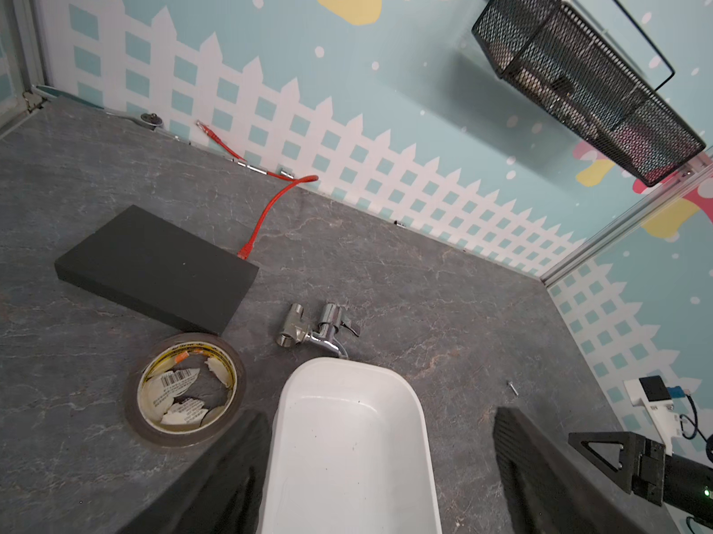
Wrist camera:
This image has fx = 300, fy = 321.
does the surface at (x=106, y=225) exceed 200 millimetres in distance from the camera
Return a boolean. True
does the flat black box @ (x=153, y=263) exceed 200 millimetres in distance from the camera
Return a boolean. True
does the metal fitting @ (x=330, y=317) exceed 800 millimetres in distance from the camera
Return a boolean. False
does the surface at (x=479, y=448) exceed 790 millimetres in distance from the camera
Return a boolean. False
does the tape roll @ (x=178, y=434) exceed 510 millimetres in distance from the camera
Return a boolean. False
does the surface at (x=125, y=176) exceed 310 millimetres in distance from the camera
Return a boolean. True
